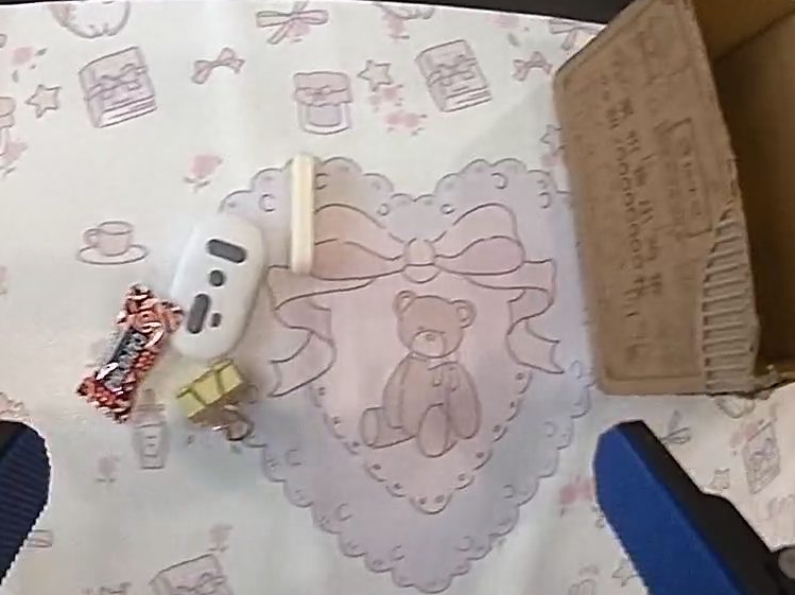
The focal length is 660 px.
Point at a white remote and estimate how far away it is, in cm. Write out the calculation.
Location: (214, 287)
Endpoints: (189, 356), (240, 218)
Size in the image = sqrt((240 - 189)**2 + (356 - 218)**2) = 147 px
Actual size ~ 7.1 cm
Distance from the camera = focal length * actual size / size in the image = 660 * 7.1 / 147 = 31.9 cm
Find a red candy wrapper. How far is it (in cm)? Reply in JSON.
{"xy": [144, 327], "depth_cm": 30.0}
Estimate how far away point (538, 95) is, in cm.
37.6
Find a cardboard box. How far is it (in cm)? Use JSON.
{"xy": [722, 216], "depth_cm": 23.8}
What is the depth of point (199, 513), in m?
0.300
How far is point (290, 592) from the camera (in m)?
0.298
